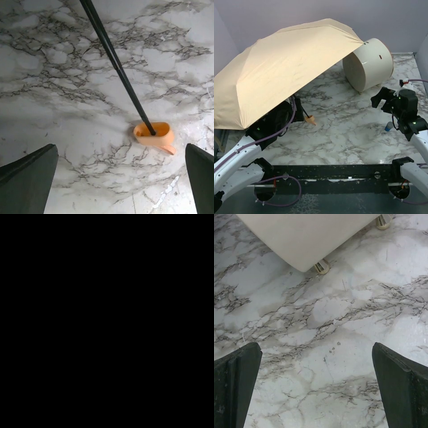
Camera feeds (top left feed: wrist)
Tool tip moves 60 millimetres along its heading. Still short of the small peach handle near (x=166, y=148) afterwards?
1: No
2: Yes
2
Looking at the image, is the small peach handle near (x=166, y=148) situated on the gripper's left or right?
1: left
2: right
2
